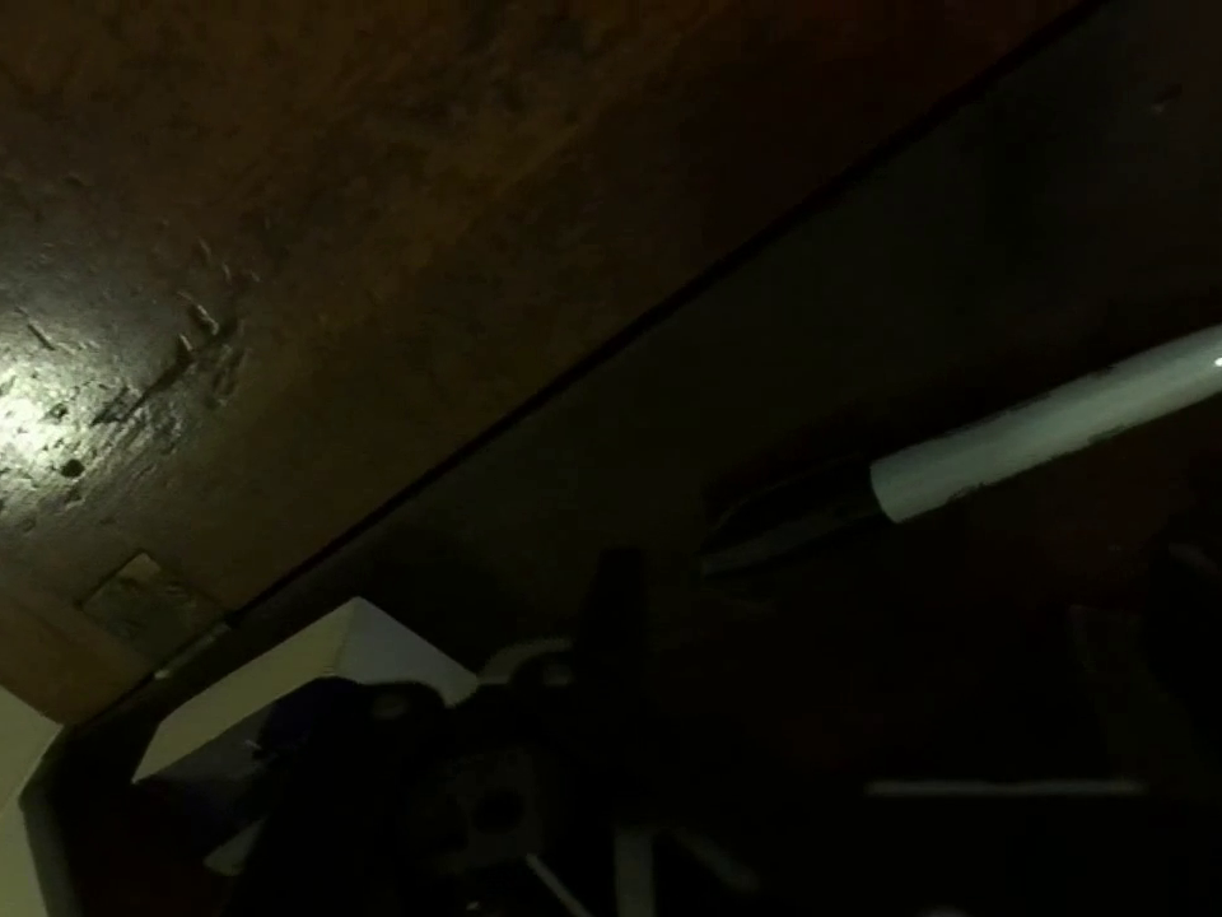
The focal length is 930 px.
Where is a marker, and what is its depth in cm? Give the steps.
Location: (1015, 443)
Endpoints: (975, 422), (997, 483)
Size in the image = sqrt((997 - 975)^2 + (483 - 422)^2) = 65 px
Actual size: about 1.5 cm
Depth = focal length * actual size / size in the image = 930 * 1.5 / 65 = 21.5 cm
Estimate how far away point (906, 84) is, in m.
0.18
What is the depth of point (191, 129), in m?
0.20
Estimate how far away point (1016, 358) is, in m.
0.21
